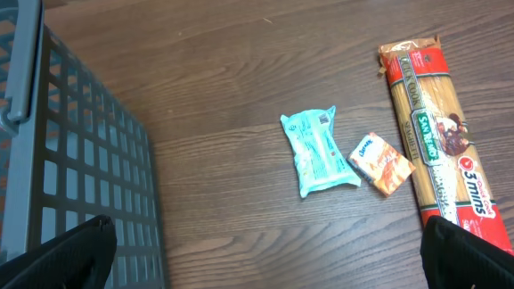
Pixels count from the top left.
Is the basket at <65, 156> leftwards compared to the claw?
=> Yes.
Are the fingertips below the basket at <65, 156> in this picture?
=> Yes.
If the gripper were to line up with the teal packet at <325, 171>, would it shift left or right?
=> Pretty sure it's right.
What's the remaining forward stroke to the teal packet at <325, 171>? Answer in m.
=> Looks like 0.255 meters.
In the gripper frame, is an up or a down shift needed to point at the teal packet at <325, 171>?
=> It's down in the gripper's frame.
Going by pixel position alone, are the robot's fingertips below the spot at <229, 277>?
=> No.
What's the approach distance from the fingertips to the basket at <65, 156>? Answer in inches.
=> 5.2 inches.
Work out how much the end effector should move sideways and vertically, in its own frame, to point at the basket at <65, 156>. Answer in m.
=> Move the gripper 0.164 meters left and 0.053 meters down.
